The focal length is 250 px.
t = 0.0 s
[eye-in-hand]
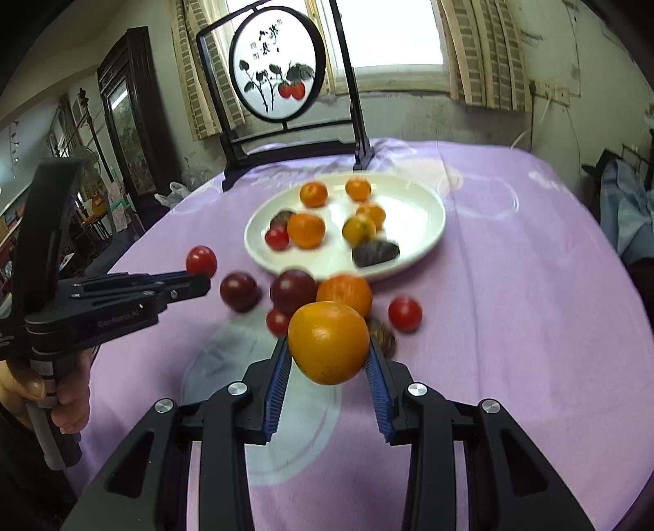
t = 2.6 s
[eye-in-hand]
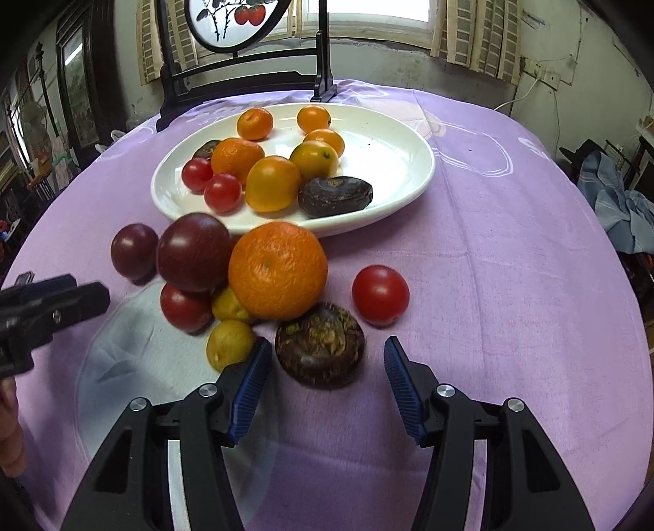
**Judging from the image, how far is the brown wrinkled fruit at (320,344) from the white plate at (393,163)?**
Just about 0.188m.

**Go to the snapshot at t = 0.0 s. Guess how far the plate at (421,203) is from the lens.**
Roughly 0.319m.

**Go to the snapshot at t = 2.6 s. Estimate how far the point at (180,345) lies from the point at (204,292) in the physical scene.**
About 0.042m apart.

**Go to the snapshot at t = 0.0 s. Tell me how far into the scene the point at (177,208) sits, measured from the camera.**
Maybe 0.528m.

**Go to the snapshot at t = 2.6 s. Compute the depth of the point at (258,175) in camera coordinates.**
About 0.152m.

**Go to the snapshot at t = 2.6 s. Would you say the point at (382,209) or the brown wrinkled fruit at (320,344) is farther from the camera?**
The more distant is the point at (382,209).

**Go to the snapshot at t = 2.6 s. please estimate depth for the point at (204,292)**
Its depth is about 0.112m.

